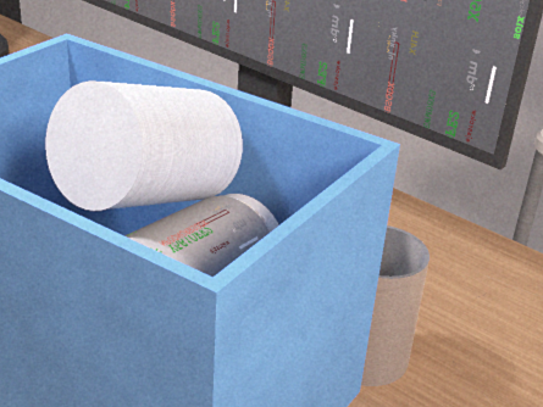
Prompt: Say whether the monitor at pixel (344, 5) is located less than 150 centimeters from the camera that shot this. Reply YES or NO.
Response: YES

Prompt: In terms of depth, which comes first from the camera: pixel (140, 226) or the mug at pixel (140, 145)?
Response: the mug at pixel (140, 145)

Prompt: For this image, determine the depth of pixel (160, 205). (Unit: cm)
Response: 69.5 centimeters

